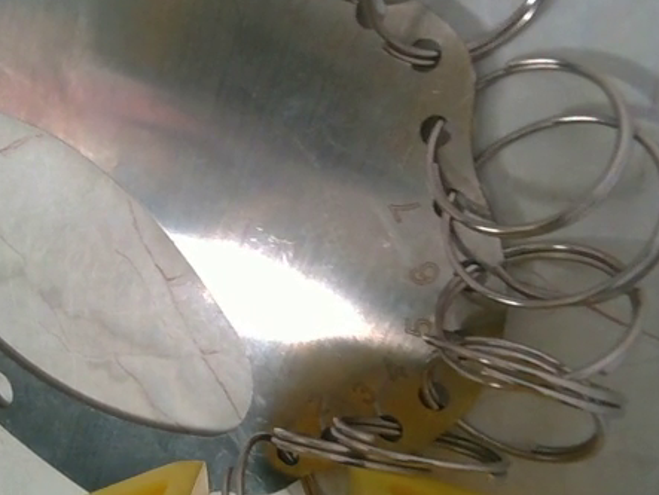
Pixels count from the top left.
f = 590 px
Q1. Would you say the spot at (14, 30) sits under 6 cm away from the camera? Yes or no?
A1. no

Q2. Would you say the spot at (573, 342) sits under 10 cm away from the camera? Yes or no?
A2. yes

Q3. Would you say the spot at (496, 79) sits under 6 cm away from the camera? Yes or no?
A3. no

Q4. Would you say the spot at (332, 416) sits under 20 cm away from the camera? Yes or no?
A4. yes

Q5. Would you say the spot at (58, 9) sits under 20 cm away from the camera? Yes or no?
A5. yes

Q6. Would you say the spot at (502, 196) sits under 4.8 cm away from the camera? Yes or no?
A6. no

